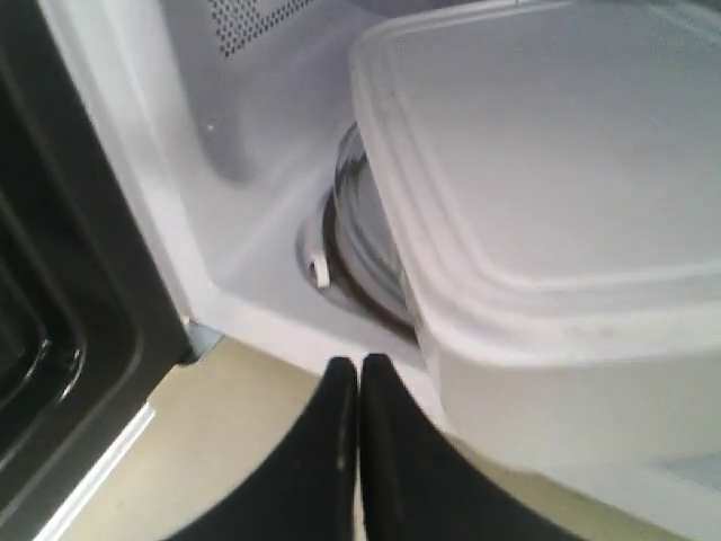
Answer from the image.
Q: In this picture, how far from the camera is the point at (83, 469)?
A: 203mm
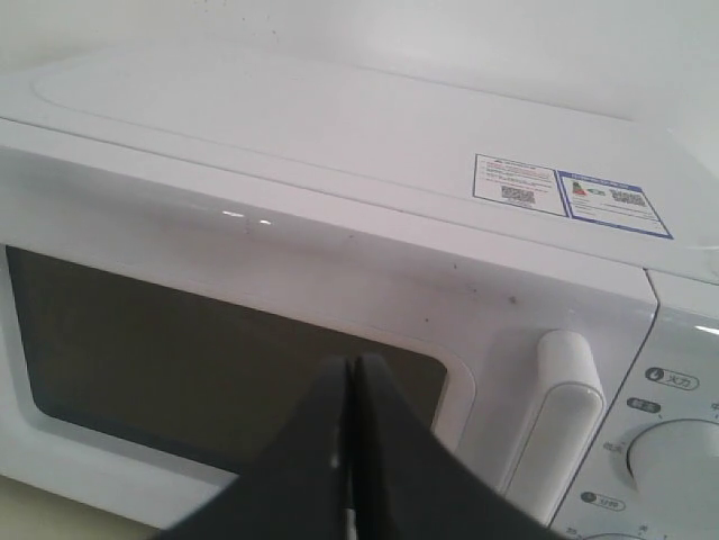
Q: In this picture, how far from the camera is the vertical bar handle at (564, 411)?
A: 194mm
